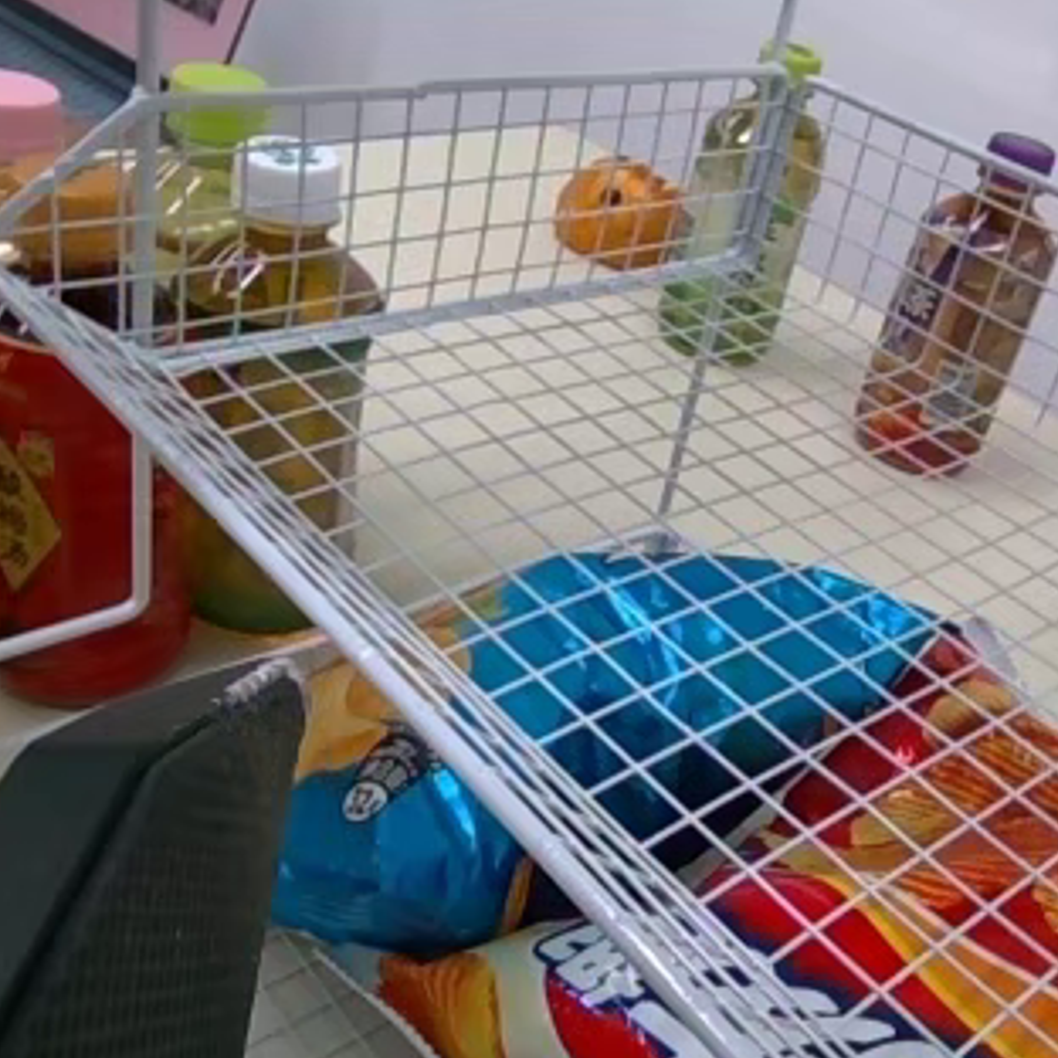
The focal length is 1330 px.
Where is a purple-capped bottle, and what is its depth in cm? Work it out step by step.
Pixel: (978, 266)
Endpoints: (901, 465), (1028, 140)
Span in pixels = sqrt((1028 - 901)^2 + (465 - 140)^2) = 349 px
Actual span ≈ 15.3 cm
Depth = focal length * actual span / span in pixels = 1330 * 15.3 / 349 = 58.3 cm
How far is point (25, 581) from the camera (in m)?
0.365
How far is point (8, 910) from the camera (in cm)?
6.3
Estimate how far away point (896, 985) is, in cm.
25.1
